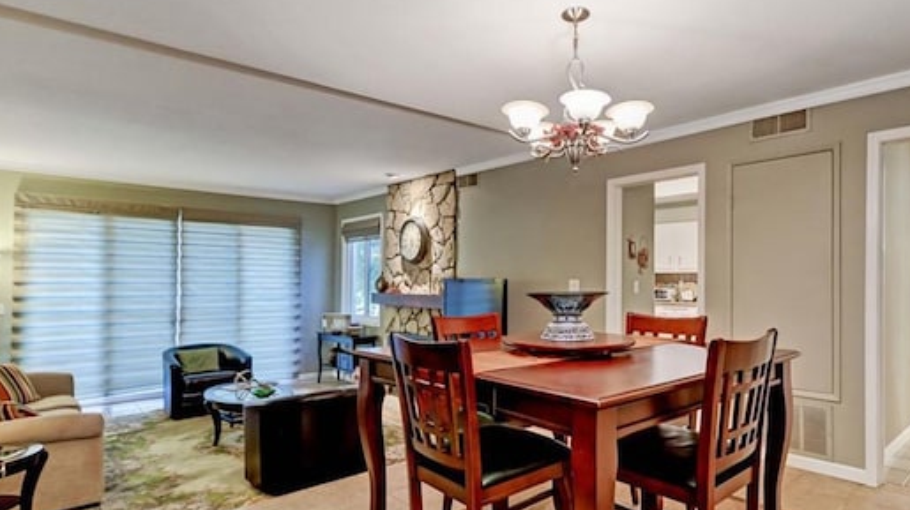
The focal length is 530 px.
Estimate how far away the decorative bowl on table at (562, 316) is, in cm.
236.3
